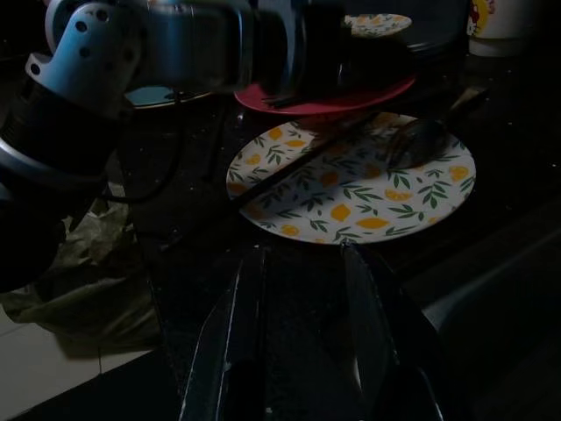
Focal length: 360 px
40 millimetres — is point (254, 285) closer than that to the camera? No
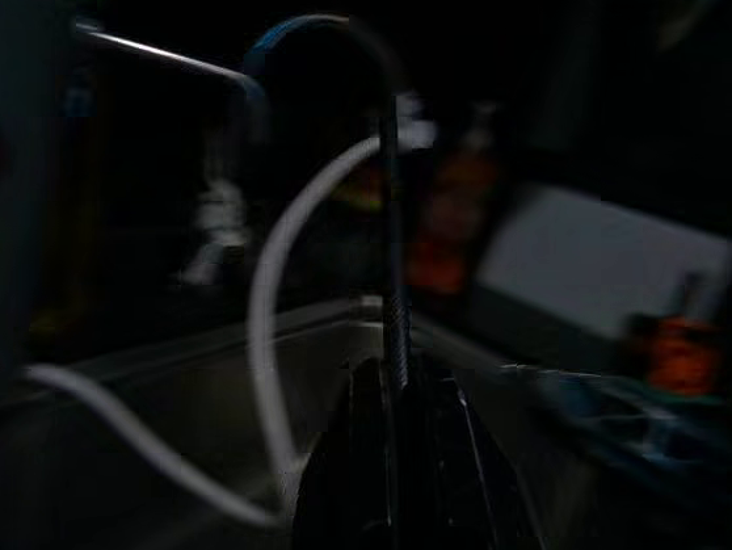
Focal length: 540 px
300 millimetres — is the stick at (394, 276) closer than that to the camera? Yes
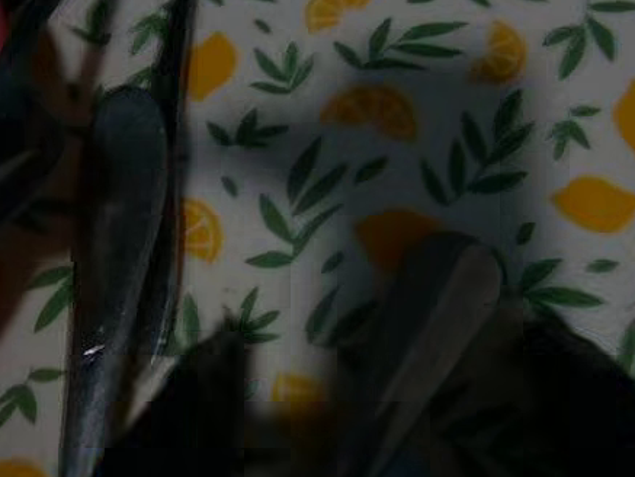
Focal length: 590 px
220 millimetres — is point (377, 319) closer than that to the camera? Yes
